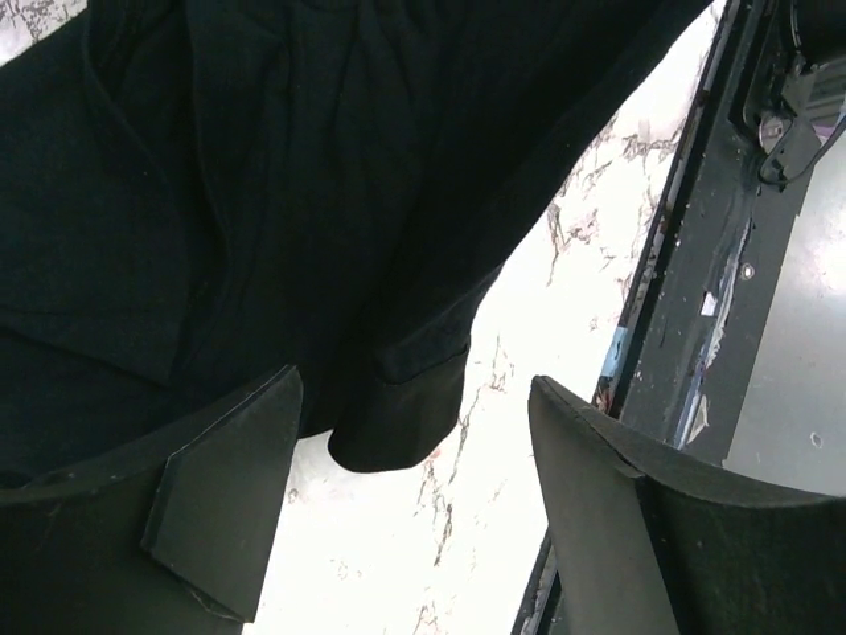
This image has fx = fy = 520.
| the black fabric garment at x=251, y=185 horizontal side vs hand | left |
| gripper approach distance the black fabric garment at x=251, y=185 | 7.3 cm |
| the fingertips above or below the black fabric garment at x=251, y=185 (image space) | below |
